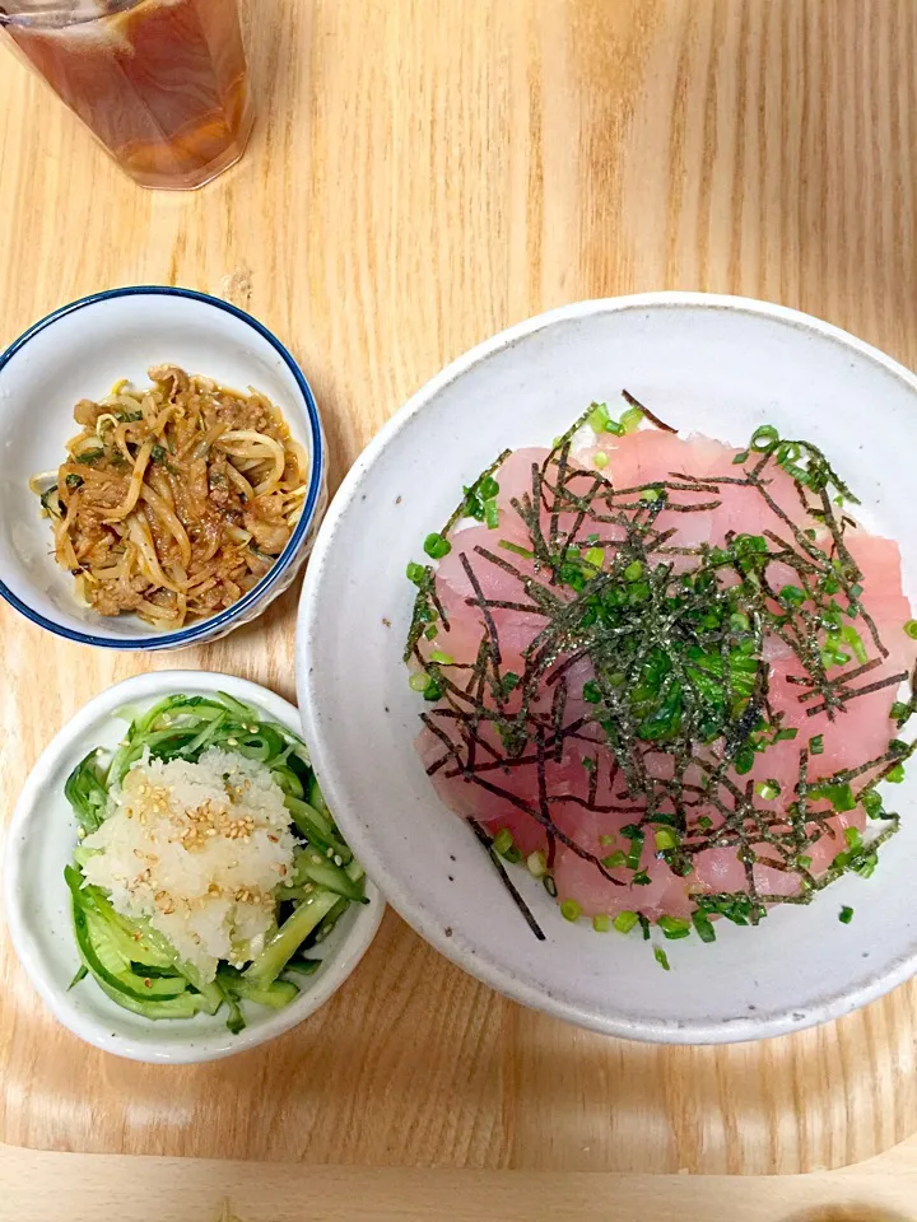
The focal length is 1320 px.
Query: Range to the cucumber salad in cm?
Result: 34.9 cm
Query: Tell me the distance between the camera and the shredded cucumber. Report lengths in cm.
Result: 36.7 cm
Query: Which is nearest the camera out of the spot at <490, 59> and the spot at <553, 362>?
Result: the spot at <553, 362>
